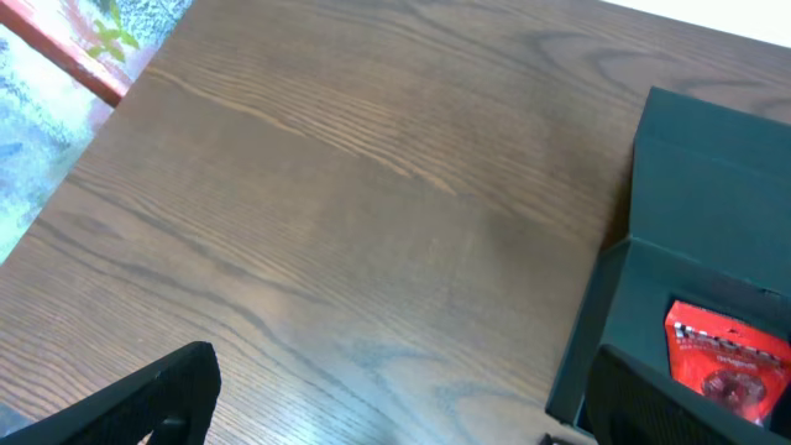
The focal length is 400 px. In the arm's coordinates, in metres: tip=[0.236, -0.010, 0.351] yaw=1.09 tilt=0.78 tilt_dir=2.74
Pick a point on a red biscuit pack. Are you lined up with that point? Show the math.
Red biscuit pack: at (729, 359)
Going straight down, the gripper lands at: (421, 357)
Error right in the picture ~ 0.291 m
Error up in the picture ~ 0.001 m
Picture right, in the arm's axes = (cos(yaw), sin(yaw)) = (cos(1.09), sin(1.09)) = (0.462, 0.887)
Picture up, in the arm's axes = (-sin(yaw), cos(yaw)) = (-0.887, 0.462)
Move = error right * picture right + error up * picture up = 0.291 * (0.462, 0.887) + 0.001 * (-0.887, 0.462) = (0.134, 0.259) m
New position = tip + move = (0.236, -0.010) + (0.134, 0.259) = (0.370, 0.249) m
Length of the move = sqrt(0.134**2 + 0.259**2) = 0.292 m
Lined up (within 0.02 m)? 0.292 >= 0.02, so no
